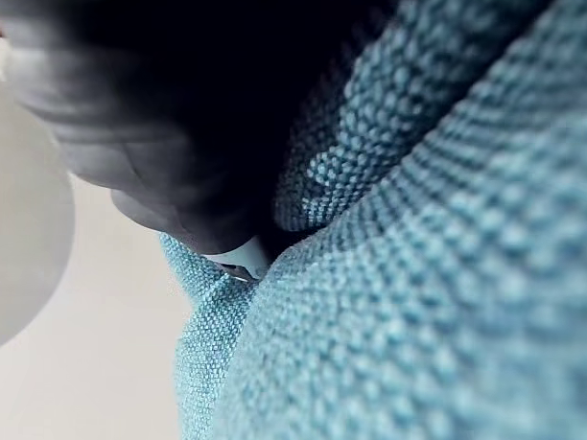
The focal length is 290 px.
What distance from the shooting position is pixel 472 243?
0.03 meters

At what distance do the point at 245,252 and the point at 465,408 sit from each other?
5.2 cm

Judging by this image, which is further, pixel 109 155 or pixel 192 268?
pixel 192 268

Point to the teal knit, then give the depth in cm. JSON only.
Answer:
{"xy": [442, 276], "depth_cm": 3.2}

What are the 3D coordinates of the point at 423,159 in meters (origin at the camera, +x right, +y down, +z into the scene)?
(0.018, -0.008, 0.042)

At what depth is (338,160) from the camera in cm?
4.8

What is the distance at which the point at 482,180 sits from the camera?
0.108 ft

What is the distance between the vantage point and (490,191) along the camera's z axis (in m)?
0.03

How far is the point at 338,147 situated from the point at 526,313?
0.03 meters

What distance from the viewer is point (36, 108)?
0.04 metres

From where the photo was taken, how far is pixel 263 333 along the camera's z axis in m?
0.05

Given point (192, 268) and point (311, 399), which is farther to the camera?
point (192, 268)

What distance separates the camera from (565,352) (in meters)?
0.02

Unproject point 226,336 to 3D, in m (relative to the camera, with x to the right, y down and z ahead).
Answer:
(-0.020, 0.035, 0.083)

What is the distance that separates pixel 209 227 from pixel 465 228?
0.04m

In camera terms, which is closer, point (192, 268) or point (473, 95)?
point (473, 95)

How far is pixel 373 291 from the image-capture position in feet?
0.13

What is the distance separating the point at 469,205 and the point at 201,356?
8.4 centimetres
